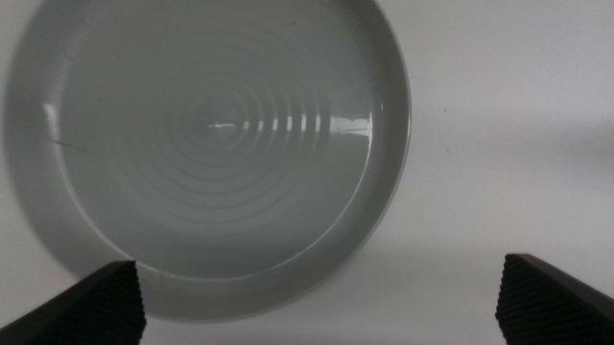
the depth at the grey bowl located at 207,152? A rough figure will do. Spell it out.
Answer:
Eight inches.
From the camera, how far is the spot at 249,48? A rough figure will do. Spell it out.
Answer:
Eight inches.
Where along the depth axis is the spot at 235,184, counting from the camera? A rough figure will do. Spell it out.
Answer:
Eight inches.
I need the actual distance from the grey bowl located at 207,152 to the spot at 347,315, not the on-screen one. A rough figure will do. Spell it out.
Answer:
Four inches.
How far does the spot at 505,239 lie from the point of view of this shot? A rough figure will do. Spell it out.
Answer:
Eight inches.
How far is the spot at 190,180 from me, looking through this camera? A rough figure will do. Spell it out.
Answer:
Eight inches.
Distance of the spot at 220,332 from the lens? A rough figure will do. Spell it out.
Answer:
Eight inches.
